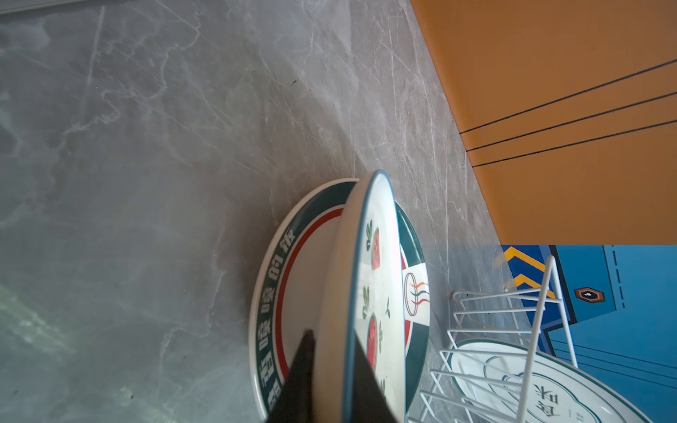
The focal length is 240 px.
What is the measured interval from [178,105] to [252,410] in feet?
0.644

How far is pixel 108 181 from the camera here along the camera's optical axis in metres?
0.128

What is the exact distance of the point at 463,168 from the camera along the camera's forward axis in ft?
1.379

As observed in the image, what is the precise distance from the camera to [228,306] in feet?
0.520

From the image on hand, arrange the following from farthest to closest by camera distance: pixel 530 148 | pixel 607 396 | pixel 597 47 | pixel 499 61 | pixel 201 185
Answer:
pixel 530 148 > pixel 499 61 > pixel 597 47 > pixel 607 396 > pixel 201 185

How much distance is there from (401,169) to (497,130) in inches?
10.23

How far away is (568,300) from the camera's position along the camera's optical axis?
1.761 ft

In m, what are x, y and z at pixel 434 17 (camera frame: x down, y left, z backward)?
(-0.288, -0.170, -0.383)

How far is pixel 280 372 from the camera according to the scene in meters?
0.148

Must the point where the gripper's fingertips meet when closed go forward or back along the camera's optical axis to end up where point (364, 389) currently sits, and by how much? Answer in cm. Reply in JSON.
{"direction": "back", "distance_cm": 2.9}

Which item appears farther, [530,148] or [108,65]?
[530,148]

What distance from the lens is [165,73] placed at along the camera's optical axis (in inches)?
5.89

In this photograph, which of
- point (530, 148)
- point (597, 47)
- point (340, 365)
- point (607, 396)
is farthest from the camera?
point (530, 148)

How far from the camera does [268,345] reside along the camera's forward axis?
140mm

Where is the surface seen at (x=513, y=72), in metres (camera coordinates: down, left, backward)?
(-0.196, -0.285, -0.365)

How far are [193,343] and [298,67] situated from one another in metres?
0.215

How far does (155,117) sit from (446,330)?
38.9cm

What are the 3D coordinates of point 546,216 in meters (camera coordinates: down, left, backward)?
(0.017, -0.422, -0.461)

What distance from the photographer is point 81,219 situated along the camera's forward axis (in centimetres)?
12.0

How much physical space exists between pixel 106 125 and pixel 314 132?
142 mm

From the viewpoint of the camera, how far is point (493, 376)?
28.2 cm

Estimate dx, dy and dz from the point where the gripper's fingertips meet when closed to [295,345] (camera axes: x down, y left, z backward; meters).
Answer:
(0.038, 0.023, -0.068)

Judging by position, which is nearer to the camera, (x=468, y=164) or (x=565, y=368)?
(x=565, y=368)

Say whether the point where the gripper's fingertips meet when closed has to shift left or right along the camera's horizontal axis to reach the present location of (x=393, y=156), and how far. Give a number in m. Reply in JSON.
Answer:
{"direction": "right", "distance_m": 0.079}

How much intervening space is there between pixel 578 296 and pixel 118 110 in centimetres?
80.1

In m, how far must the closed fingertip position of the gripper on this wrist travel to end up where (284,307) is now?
0.071
